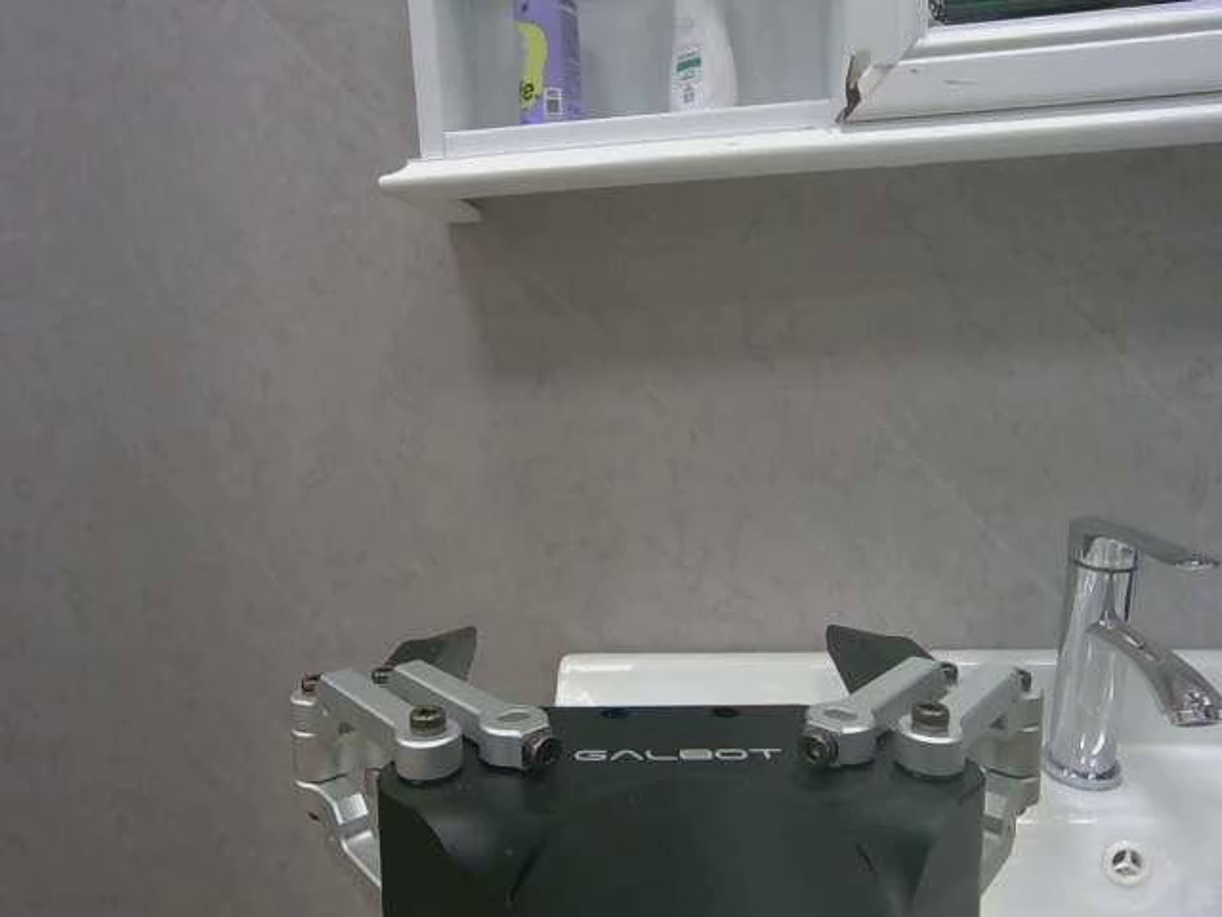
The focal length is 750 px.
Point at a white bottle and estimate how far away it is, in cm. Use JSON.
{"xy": [701, 71], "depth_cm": 49.5}
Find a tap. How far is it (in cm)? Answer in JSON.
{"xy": [1100, 640], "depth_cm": 49.9}
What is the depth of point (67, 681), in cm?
71.6
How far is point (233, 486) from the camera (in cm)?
66.3
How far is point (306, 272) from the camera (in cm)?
62.4
